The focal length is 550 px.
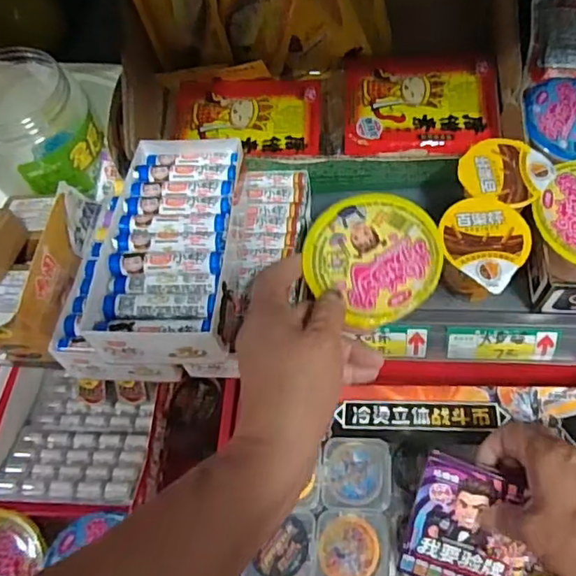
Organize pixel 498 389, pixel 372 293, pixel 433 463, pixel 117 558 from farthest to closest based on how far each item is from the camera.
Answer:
1. pixel 498 389
2. pixel 433 463
3. pixel 372 293
4. pixel 117 558

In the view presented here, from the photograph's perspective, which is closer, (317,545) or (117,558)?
(117,558)

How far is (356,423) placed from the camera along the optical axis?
19.59 inches

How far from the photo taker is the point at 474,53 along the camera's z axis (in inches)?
20.60

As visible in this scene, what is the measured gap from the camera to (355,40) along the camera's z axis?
51.9 centimetres

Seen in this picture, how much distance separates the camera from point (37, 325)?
391mm

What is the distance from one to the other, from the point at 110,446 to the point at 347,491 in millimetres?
216

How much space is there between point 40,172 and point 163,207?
12.3cm

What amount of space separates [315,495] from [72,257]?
26.9 centimetres

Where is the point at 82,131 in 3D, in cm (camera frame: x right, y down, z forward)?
(-16.9, -13.0, 45.9)

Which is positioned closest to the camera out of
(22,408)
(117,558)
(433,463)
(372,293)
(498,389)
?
(117,558)

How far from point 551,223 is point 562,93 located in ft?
0.46

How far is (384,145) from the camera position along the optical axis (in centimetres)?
48.5

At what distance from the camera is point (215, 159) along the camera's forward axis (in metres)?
0.44

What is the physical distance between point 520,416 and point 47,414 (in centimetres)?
42.9

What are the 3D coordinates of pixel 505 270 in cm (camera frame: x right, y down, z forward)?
(15.0, -1.2, 37.1)

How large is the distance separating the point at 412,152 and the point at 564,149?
124 millimetres

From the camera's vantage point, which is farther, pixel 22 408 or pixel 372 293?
pixel 22 408

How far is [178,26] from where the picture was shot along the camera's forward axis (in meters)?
0.50

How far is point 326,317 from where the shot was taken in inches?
13.05

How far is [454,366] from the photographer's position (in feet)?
1.66

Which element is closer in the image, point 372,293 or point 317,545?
point 372,293

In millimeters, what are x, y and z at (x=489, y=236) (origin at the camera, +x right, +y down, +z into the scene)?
(144, -37, 381)
